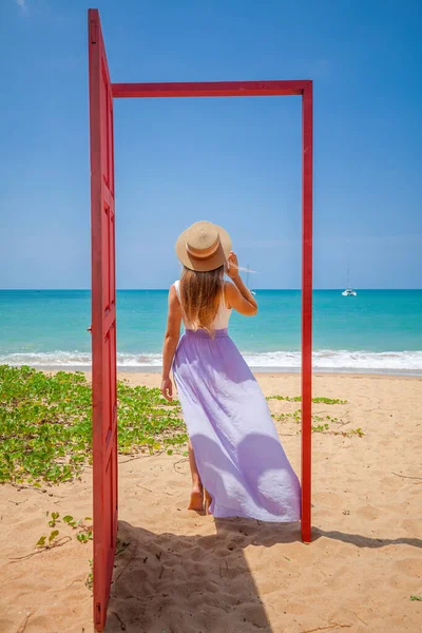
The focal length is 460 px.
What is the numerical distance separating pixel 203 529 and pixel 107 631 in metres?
1.23

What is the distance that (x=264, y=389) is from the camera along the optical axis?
910cm

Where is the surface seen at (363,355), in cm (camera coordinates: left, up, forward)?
(-562, -142, 1711)

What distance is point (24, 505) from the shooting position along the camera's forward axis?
3.53 metres

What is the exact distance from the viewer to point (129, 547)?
308 cm

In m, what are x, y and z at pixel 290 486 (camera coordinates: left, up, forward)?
(-0.53, -1.14, 3.10)

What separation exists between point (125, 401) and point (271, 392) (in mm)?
2987

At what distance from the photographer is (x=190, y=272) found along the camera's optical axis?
3.31 meters

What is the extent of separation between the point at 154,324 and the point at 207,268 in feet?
87.8

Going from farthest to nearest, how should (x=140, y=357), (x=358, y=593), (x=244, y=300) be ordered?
(x=140, y=357), (x=244, y=300), (x=358, y=593)

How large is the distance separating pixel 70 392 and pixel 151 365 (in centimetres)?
663

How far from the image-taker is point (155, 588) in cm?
268

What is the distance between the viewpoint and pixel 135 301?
61.3m

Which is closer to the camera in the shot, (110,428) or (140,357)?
(110,428)

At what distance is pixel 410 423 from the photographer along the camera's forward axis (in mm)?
6348

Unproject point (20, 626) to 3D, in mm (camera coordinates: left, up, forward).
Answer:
(940, -1528, 2291)

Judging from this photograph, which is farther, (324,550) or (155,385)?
(155,385)

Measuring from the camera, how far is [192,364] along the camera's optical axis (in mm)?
3377

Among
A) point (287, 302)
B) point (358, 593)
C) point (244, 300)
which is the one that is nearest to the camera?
point (358, 593)

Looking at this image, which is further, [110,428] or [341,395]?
[341,395]

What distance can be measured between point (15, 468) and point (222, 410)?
2202mm

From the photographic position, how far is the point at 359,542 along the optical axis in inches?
126

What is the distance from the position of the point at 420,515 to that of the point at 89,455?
3062mm
